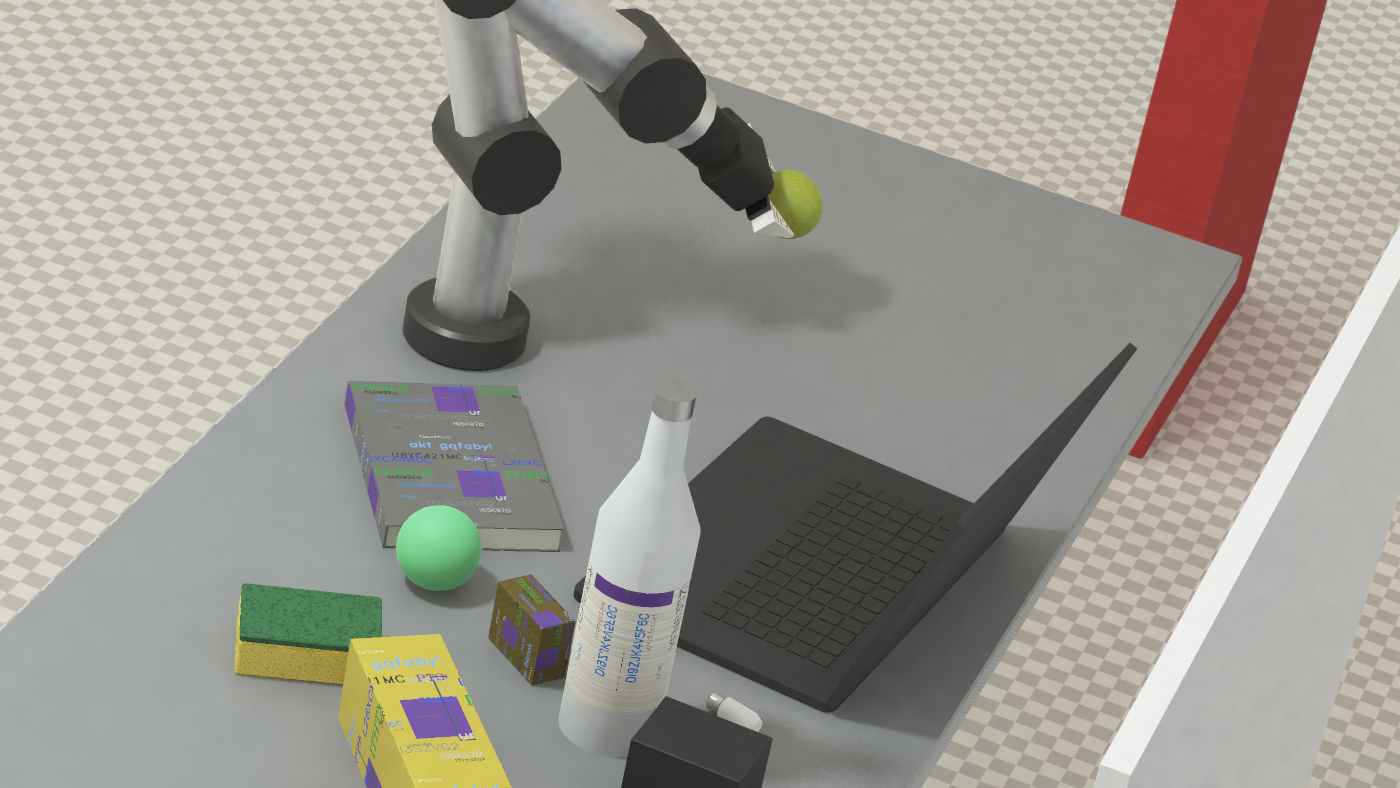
* **spatial distance the box at 531,629 to the plug at 733,711:** 17 cm
* **the box at 531,629 width (real):** 8 cm
